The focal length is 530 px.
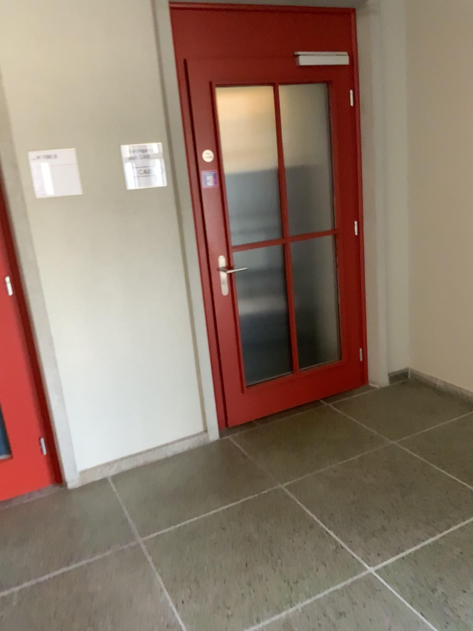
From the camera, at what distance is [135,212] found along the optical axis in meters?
2.72

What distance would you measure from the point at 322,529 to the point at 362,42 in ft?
8.74

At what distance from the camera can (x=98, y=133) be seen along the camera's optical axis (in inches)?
101

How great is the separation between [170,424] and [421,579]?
1556 millimetres

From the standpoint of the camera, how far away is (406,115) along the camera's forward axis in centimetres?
335

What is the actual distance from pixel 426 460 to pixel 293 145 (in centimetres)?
201

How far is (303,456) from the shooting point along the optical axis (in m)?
2.87

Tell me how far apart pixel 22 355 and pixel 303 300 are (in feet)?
6.53

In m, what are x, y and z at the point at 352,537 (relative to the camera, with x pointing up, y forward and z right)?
(-0.96, 2.21, 0.49)

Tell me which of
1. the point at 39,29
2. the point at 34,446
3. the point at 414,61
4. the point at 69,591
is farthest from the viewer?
the point at 414,61

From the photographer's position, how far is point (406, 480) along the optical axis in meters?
2.57

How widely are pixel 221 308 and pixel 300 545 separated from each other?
138cm

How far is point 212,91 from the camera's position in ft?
9.32

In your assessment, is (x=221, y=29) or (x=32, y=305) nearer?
(x=32, y=305)

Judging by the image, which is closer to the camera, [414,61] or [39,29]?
[39,29]

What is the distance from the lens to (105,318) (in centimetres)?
277

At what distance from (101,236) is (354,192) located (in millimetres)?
1629

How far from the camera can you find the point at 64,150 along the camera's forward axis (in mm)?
2520

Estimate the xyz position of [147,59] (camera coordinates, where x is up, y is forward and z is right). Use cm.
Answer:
(123, 261, -43)

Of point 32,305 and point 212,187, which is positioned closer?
point 32,305

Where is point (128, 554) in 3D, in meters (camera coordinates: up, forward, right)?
(-1.04, 2.25, -0.46)

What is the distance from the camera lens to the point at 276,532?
90.4 inches

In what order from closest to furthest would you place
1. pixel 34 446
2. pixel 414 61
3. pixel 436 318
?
pixel 34 446 < pixel 414 61 < pixel 436 318
